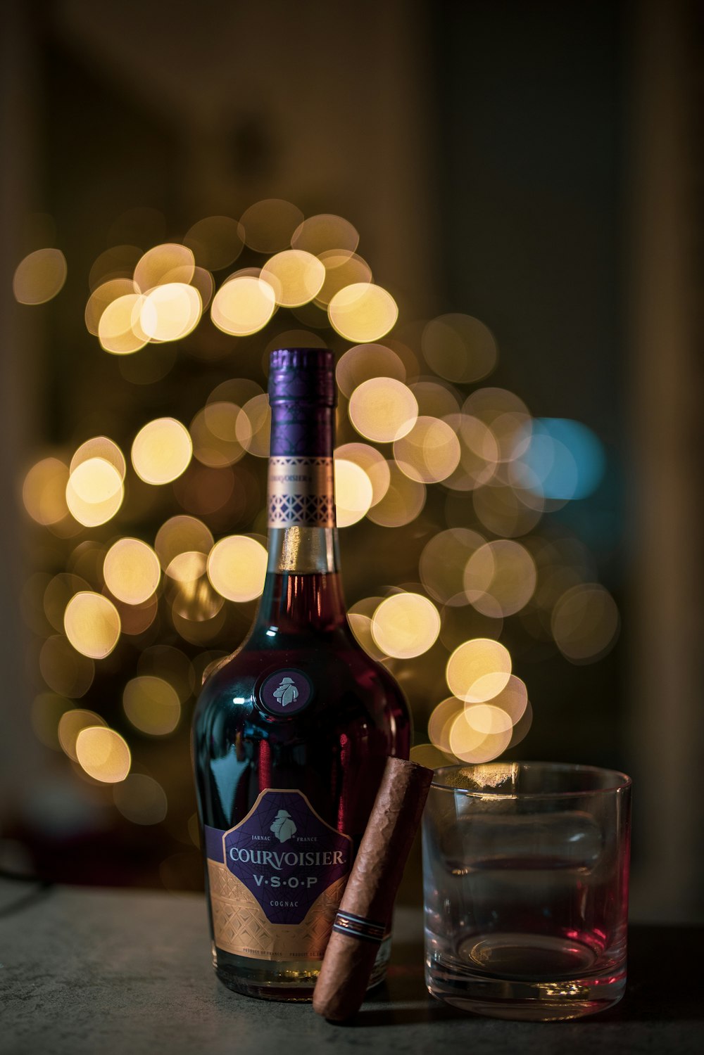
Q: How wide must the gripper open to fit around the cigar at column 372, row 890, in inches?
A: Around 0.8 inches, I'd say.
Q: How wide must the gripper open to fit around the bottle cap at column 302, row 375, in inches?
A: Around 1.2 inches, I'd say.
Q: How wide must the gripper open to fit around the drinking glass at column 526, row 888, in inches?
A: Around 3.5 inches, I'd say.
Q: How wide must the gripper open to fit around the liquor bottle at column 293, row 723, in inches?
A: Around 3.7 inches, I'd say.
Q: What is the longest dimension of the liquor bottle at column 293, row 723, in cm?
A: About 29.3 centimetres.
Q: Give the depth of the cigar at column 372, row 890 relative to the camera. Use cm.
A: 70.7 centimetres or so.
